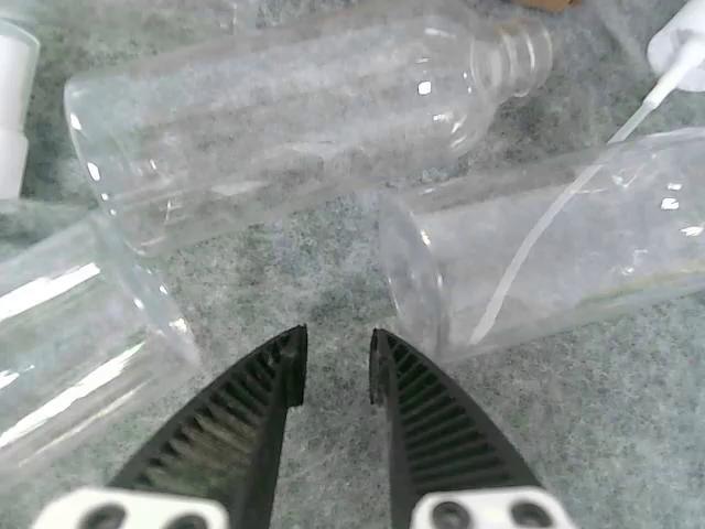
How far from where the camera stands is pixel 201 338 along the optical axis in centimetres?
13.4

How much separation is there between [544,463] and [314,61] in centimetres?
13.3

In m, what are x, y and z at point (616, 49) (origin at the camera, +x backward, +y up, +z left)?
(-0.154, 0.067, -0.078)

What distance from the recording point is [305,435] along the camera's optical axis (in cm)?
13.5

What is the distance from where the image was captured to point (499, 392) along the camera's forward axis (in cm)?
14.2

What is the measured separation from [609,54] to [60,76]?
16.0 cm

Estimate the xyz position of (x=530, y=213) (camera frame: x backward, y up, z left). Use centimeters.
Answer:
(-14.6, 1.5, -4.9)

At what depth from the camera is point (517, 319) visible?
0.142 m

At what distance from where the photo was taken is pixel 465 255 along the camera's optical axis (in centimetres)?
14.1

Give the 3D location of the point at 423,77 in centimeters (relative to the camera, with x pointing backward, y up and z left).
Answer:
(-14.6, 5.5, -1.8)

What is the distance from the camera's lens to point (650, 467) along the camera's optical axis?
14.5 centimetres

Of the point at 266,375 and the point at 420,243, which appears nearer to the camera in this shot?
the point at 266,375

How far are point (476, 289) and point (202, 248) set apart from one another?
0.077 m

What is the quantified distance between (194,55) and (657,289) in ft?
0.494

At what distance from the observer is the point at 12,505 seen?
12.7 centimetres

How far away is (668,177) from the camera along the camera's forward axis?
0.151m

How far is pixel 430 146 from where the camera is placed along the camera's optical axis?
0.145 m

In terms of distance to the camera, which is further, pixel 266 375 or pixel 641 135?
pixel 641 135

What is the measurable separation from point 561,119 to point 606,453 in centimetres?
9.9

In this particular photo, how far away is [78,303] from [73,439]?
35 millimetres
